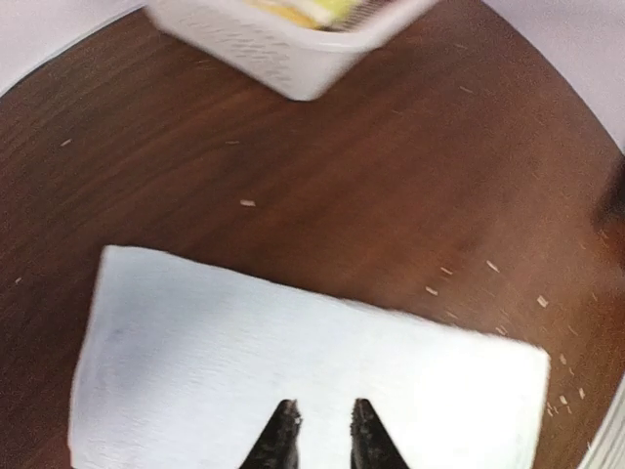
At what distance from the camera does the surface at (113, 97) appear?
The depth is 23.6 centimetres.
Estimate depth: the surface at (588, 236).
Looks like 28.8 centimetres.
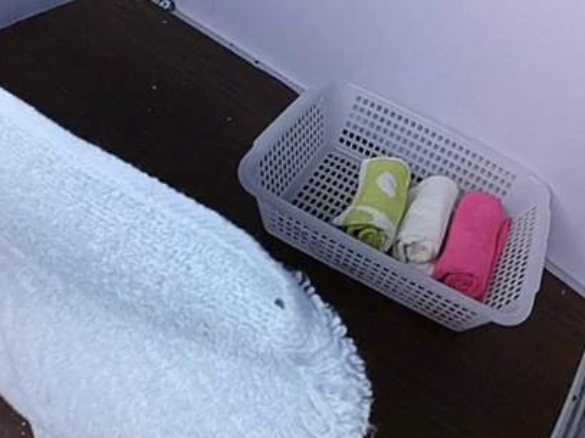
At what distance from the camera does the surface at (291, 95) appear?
The depth is 77.8 centimetres.
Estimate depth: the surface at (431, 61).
Looks like 63.3 centimetres.
